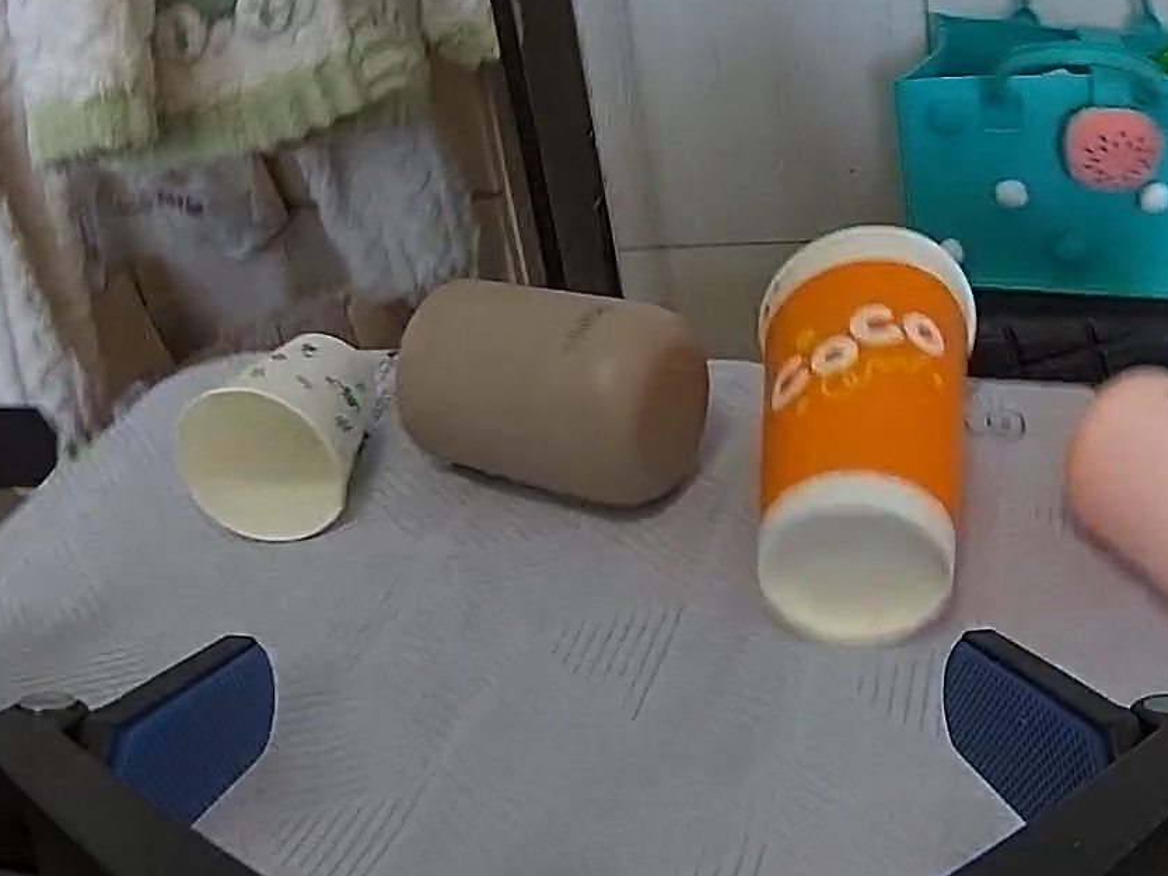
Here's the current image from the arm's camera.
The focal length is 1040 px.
Query: Quick check: is the orange cup at (857, 447) too wide for fingers that open to 100 mm?
Result: No.
Query: With respect to the orange cup at (857, 447), what is the relative position of the matte beige cup at (552, 414) along the camera's left/right, up/down and forward/back axes?
Result: 90 mm left; 9 mm up; 67 mm forward.
